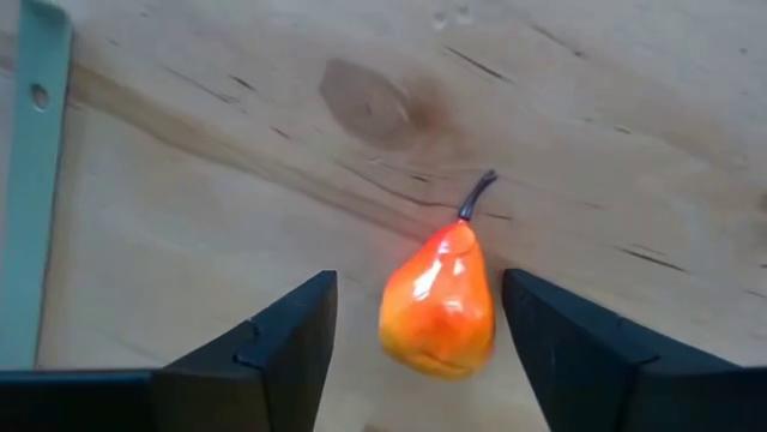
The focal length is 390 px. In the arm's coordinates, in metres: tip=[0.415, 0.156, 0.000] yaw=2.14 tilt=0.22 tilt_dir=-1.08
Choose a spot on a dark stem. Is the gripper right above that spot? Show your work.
Dark stem: at (469, 207)
Going straight down, the gripper lands at: (428, 282)
Offset right in the picture ≈ 0.010 m
Offset up in the picture ≈ 0.021 m
Picture right, in the arm's axes = (cos(yaw), sin(yaw)) = (cos(2.14), sin(2.14)) = (-0.539, 0.842)
Picture up, in the arm's axes = (-sin(yaw), cos(yaw)) = (-0.842, -0.539)
Move = offset right * picture right + offset up * picture up = 0.010 * (-0.539, 0.842) + 0.021 * (-0.842, -0.539) = (-0.023, -0.003) m
New position = tip + move = (0.415, 0.156) + (-0.023, -0.003) = (0.392, 0.153) m
Distance to move = sqrt((-0.023)^2 + (-0.003)^2) = 0.023 m
Lined up (within 0.02 m)? 0.023 >= 0.02, so no
